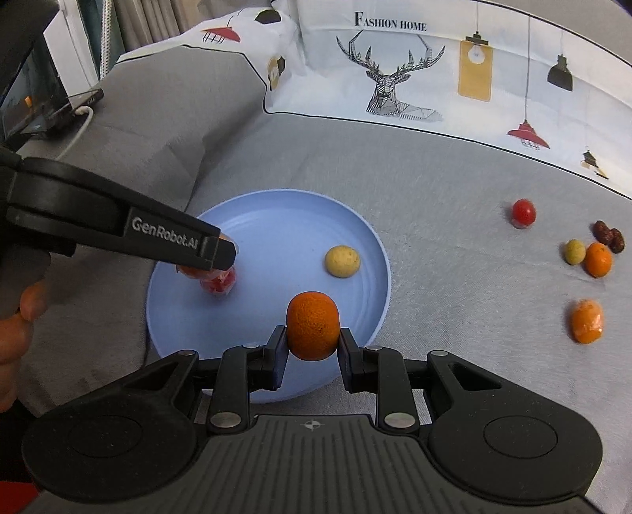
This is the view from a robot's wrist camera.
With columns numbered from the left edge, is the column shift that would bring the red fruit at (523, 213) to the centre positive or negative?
negative
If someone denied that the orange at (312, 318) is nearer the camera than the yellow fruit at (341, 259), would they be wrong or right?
wrong
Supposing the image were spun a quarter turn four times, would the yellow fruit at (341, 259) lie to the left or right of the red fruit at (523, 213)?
left
